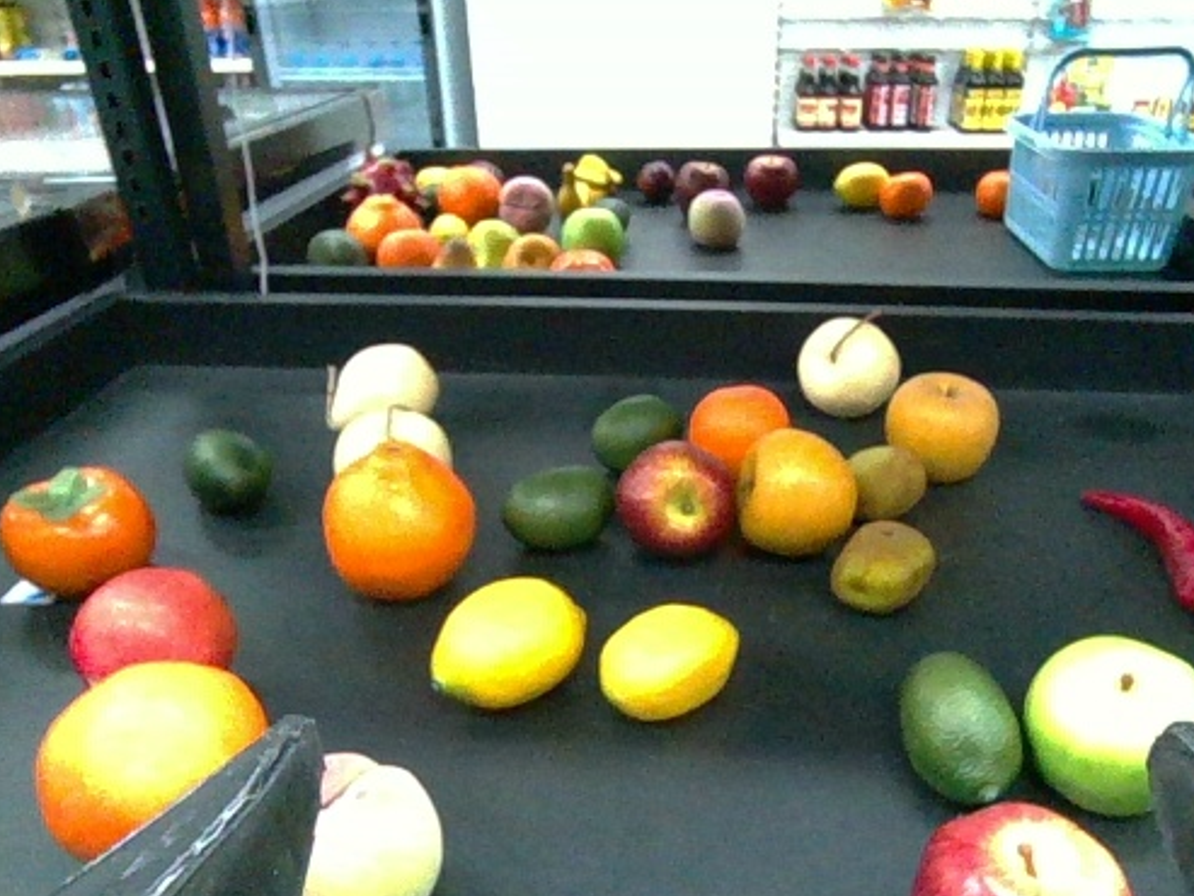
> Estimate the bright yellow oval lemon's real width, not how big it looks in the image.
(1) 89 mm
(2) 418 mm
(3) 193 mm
1
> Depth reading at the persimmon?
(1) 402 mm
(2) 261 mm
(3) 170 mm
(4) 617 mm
4
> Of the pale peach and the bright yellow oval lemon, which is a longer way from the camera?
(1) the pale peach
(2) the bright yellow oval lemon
2
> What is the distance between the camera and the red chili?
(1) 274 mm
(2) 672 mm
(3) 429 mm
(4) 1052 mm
2
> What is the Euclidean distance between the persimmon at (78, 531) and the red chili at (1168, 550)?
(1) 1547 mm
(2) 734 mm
2
